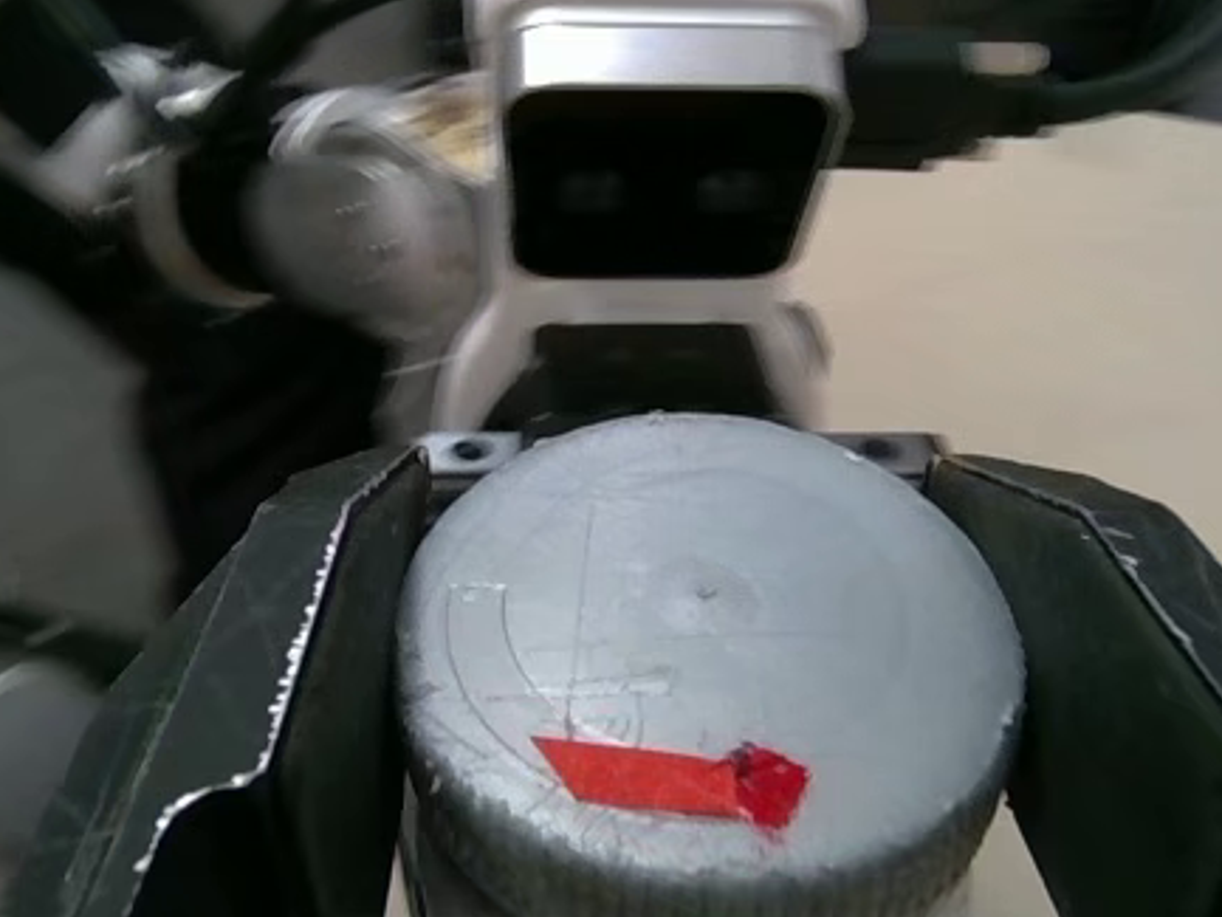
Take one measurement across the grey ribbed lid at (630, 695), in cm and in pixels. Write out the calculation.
Actual span ~ 4.3 cm
Edges: (402, 695), (1023, 695)
Span in pixels = 1023 - 402 = 621 px
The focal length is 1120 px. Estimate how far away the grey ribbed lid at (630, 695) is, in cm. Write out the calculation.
Depth = focal length * actual span / span in pixels = 1120 * 4.3 / 621 = 7.8 cm
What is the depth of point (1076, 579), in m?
0.08
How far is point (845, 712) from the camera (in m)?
0.07
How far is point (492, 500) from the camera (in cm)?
9.1
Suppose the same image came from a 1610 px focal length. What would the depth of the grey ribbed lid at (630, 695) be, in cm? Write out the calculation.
Depth = focal length * actual span / span in pixels = 1610 * 4.3 / 621 = 11.1 cm
